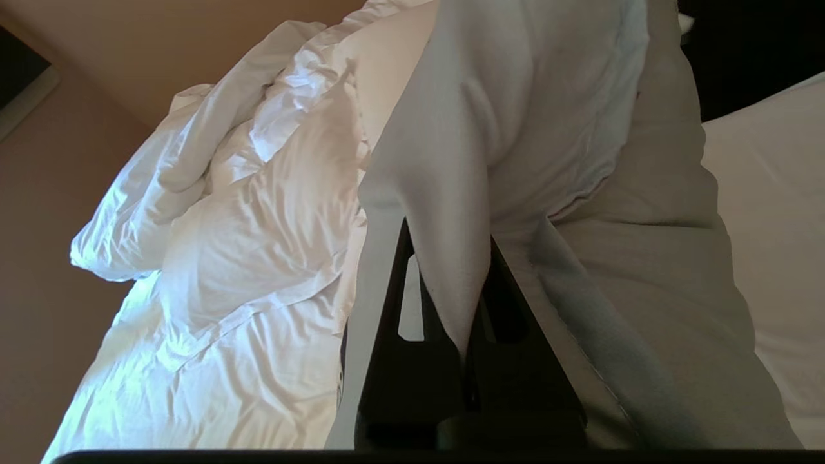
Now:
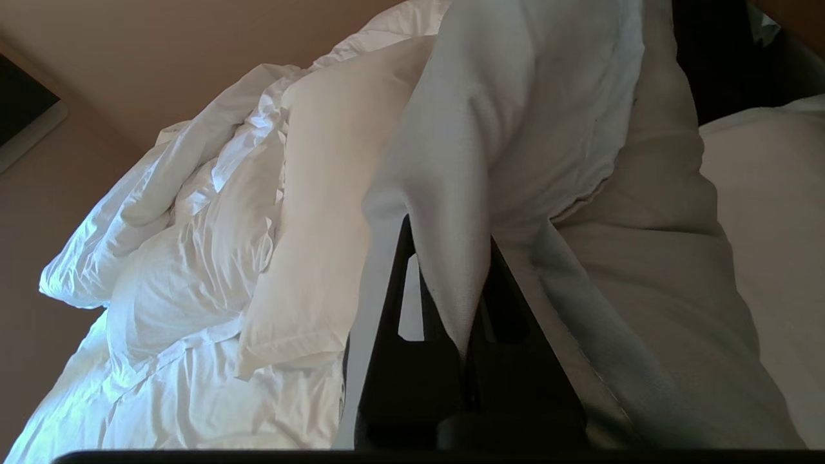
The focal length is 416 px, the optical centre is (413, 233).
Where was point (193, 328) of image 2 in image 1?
[262, 292]
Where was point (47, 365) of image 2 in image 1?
[65, 343]
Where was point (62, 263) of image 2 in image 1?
[95, 233]
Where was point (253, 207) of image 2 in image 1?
[334, 161]
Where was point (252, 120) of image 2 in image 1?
[287, 79]
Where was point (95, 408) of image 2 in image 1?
[154, 377]
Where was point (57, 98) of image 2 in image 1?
[47, 63]
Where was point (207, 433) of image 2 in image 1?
[303, 392]
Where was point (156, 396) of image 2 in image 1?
[227, 361]
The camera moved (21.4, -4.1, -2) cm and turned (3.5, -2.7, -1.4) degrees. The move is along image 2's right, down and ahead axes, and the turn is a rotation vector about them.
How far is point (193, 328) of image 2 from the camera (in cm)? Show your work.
Match in image 1: (262, 292)
Lens distortion: small
Without the rotation = (262, 292) rotated by (-3.5, 2.7, 1.4) degrees = (281, 314)
Parallax in x = 281 - 193 = 88 px
Pixels from centre = 281 - 413 = -132 px
Depth = (focal length · move right - pixels from centre · move ahead) / parallax = (416 · 21.4 - (-132) · (-2)) / 88 = (8902.4 - 264) / 88 = 8638.4 / 88 = 98.2 cm
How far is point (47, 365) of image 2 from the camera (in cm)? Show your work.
Match in image 1: (65, 343)
Lens distortion: small
Without the rotation = (65, 343) rotated by (-3.5, 2.7, 1.4) degrees = (89, 358)
Parallax in x = 89 - 47 = 42 px
Pixels from centre = 89 - 413 = -324 px
Depth = (focal length · move right - pixels from centre · move ahead) / parallax = (416 · 21.4 - (-324) · (-2)) / 42 = (8902.4 - 648) / 42 = 8254.4 / 42 = 196.5 cm
